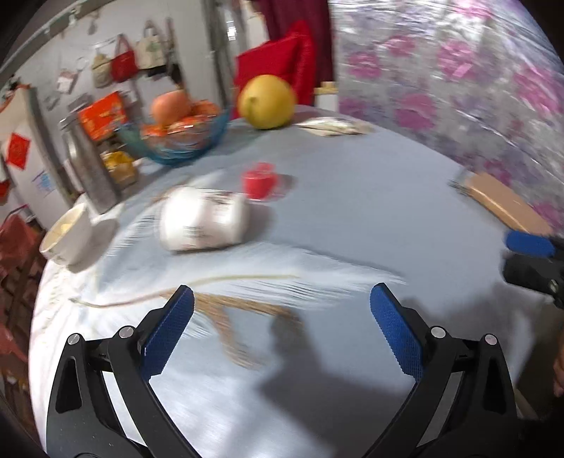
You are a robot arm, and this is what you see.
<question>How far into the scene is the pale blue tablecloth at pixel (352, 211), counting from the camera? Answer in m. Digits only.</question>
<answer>0.230</answer>
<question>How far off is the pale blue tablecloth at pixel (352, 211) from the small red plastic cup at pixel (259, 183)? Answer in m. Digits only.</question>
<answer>0.112</answer>
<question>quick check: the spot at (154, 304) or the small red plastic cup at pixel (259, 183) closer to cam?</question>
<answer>spot at (154, 304)</answer>
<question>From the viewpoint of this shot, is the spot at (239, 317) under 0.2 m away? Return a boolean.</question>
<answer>True</answer>
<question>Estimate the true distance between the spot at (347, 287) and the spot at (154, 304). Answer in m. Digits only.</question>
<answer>0.176</answer>
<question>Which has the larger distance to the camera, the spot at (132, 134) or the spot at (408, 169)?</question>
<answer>spot at (132, 134)</answer>
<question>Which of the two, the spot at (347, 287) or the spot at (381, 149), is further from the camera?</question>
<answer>spot at (381, 149)</answer>
